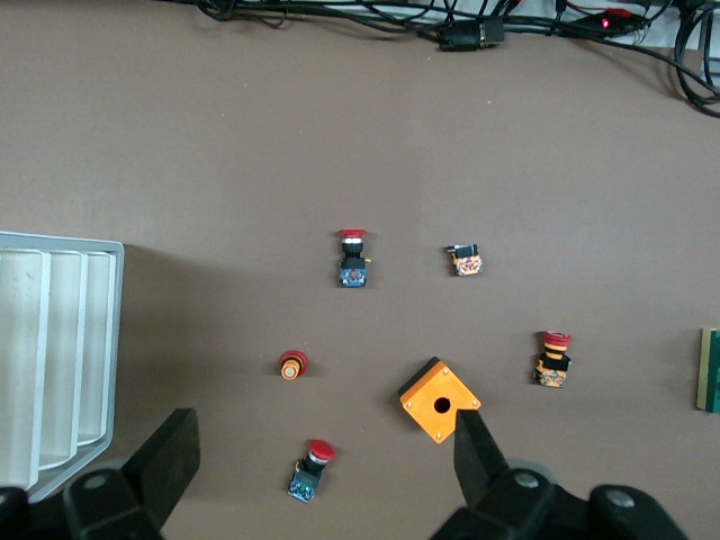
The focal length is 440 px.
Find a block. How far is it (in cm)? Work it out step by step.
Position in the image: (433, 394)
Edge pixels: (415, 421), (459, 379)
Apparent size = √((459 - 415)² + (421 - 379)²) = 61 px
Actual size ≈ 7.8 cm
Depth = focal length × actual size / apparent size = 440 × 7.8 / 61 = 56.3 cm
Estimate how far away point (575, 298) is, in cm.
63.1
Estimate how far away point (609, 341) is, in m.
0.64
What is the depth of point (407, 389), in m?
0.61
